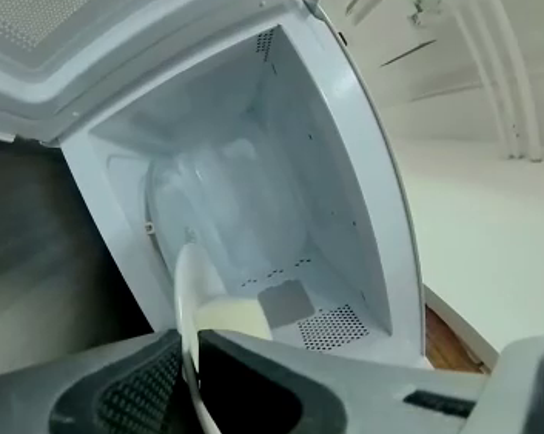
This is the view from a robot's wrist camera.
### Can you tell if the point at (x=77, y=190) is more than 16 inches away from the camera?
no

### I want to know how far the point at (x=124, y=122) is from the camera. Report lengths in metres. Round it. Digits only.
0.17

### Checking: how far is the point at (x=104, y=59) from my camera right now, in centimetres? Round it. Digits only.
10

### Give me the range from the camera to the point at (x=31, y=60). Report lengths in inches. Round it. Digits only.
3

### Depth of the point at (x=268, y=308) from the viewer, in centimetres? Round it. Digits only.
33

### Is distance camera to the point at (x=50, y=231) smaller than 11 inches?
yes

